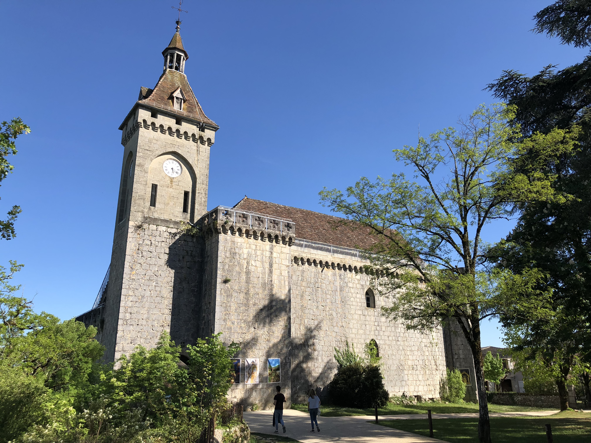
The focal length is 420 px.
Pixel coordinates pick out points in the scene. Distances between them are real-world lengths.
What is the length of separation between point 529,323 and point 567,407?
44.8ft

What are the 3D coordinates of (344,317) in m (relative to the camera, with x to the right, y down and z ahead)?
(3.04, 5.99, 26.06)

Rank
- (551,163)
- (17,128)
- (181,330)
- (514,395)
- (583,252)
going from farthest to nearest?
(514,395) → (181,330) → (551,163) → (583,252) → (17,128)

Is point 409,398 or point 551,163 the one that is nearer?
point 551,163

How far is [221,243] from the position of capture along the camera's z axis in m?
22.2

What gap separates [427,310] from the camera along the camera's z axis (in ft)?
50.5

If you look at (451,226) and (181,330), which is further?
(181,330)

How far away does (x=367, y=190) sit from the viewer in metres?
17.0

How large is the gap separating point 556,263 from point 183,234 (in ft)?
58.3

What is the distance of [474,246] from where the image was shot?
15.6 meters

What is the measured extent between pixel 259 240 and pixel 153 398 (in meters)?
12.7

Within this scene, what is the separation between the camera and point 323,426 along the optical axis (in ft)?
53.1

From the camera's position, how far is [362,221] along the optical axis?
55.2 feet

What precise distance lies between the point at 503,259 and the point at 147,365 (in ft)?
43.2

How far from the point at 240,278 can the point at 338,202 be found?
7809mm

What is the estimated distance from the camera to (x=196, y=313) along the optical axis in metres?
22.5

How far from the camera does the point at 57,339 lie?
1612cm

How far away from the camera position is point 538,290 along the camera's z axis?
14.0m

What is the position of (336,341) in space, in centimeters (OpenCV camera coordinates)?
(244, 726, 2520)

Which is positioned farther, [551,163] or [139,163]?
[139,163]

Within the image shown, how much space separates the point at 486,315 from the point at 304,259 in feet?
41.1

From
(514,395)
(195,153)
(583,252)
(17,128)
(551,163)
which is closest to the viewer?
(17,128)

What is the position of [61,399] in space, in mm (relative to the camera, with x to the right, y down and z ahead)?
(-7205, 5486, 12875)
